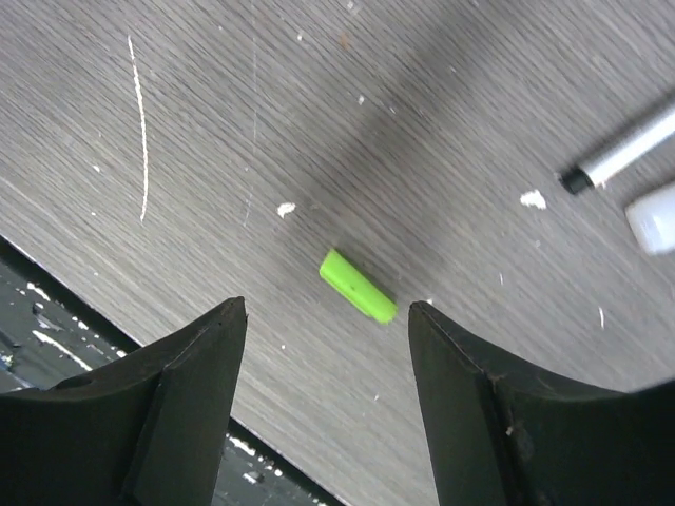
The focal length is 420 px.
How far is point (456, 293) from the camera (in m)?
0.19
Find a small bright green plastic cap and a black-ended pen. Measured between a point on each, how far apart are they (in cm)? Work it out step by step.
Small bright green plastic cap: at (339, 273), depth ≈ 18.6 cm
Black-ended pen: at (655, 127), depth ≈ 15.0 cm
Offset across the image ≈ 12.7 cm
Depth offset = 18.6 − 15.0 = 3.6 cm
Total distance = √(offset across the image² + depth offset²) = √(12.7² + 3.6²) = 13.2 cm
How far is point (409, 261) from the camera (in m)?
0.19
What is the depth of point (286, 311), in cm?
20.6
